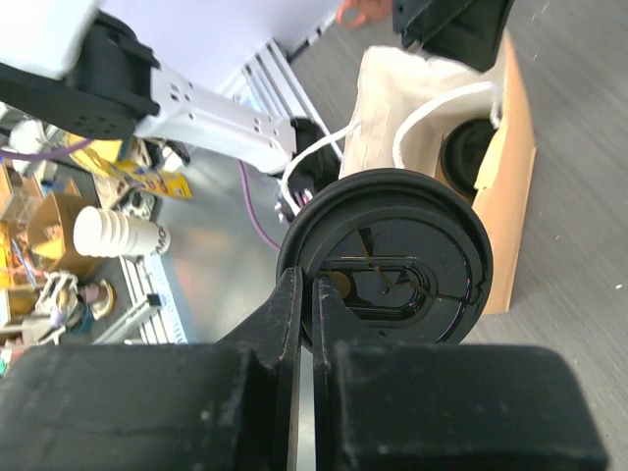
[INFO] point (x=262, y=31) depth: 72.3 cm
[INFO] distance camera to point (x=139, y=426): 3.0 cm
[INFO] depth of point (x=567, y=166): 46.7 cm
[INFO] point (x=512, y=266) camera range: 45.9 cm
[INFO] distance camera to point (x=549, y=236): 46.7 cm
